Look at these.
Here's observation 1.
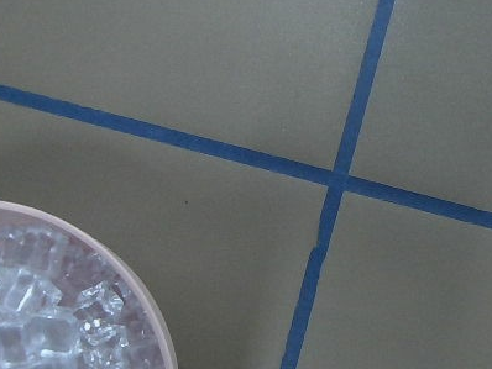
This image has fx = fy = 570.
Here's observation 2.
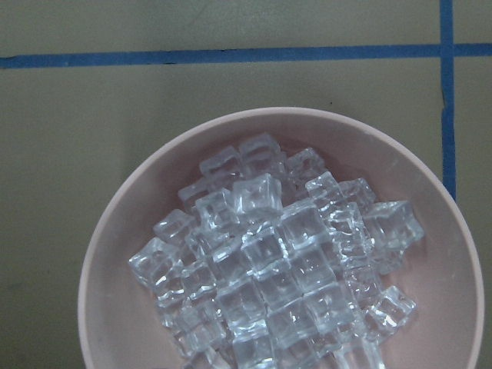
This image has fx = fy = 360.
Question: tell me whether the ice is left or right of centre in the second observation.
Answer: right

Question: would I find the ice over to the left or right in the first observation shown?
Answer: left

